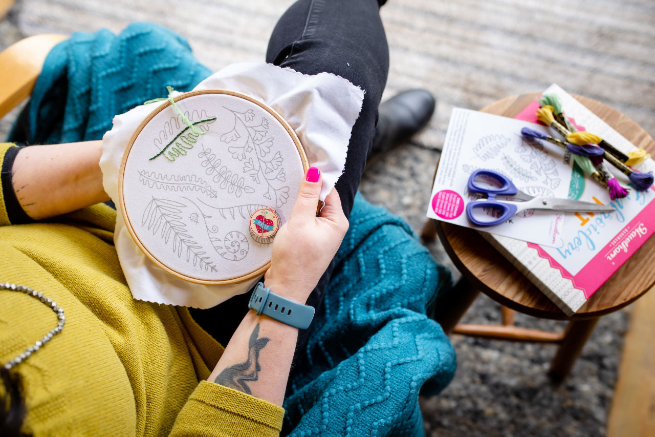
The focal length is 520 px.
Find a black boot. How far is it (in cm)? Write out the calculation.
Position in the image: (401, 119)
Edges: (369, 153), (428, 91)
Apparent size = sqrt((428 - 369)^2 + (153 - 91)^2) = 86 px
Physical size: about 15.5 cm
Distance = focal length * physical size / apparent size = 520 * 15.5 / 86 = 93.7 cm
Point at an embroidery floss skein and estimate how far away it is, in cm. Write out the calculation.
Position in the image: (596, 151)
Edges: (524, 127), (653, 181)
Apparent size = sqrt((653 - 524)^2 + (181 - 127)^2) = 140 px
Physical size: about 15.8 cm
Distance = focal length * physical size / apparent size = 520 * 15.8 / 140 = 58.7 cm
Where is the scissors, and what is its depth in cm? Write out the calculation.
Position in the image: (512, 205)
Edges: (469, 189), (613, 209)
Apparent size = sqrt((613 - 469)^2 + (209 - 189)^2) = 145 px
Physical size: about 16.3 cm
Distance = focal length * physical size / apparent size = 520 * 16.3 / 145 = 58.5 cm
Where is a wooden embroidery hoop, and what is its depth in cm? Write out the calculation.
Position in the image: (123, 174)
Edges: (163, 269), (236, 91)
Apparent size = sqrt((236 - 163)^2 + (269 - 91)^2) = 192 px
Physical size: about 18.6 cm
Distance = focal length * physical size / apparent size = 520 * 18.6 / 192 = 50.4 cm
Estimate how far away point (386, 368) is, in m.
0.52
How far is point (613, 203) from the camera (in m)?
0.59
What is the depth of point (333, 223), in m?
0.50
